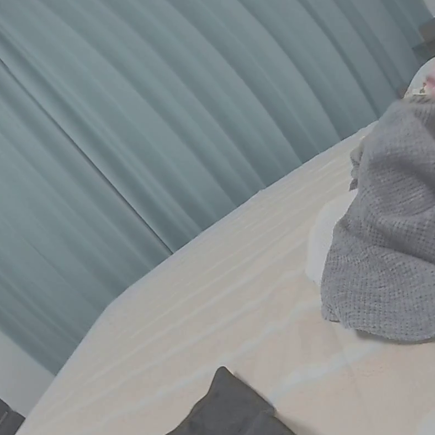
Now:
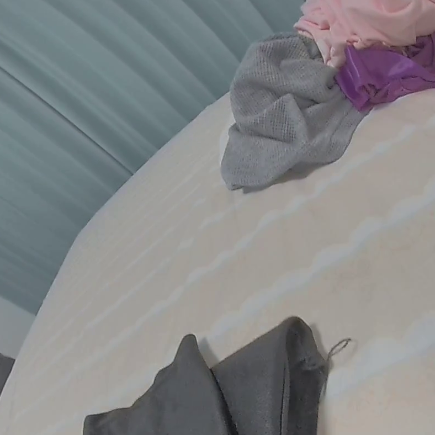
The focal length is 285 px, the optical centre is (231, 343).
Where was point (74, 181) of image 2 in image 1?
[113, 250]
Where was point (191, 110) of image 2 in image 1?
[241, 194]
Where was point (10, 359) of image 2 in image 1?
[19, 416]
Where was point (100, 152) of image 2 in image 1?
[143, 224]
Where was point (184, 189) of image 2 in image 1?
[243, 295]
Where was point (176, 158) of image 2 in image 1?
[227, 246]
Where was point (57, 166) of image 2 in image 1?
[98, 232]
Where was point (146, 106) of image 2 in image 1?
[195, 184]
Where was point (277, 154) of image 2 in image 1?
out of view
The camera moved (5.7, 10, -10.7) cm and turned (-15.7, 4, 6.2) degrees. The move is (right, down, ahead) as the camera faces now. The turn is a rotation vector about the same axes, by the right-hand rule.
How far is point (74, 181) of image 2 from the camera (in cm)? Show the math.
In image 1: (113, 250)
Lens distortion: too large to triangulate
Estimated depth ≈ 137.4 cm
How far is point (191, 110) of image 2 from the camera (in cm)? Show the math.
In image 1: (241, 194)
Lens distortion: too large to triangulate
Estimated depth ≈ 111.9 cm
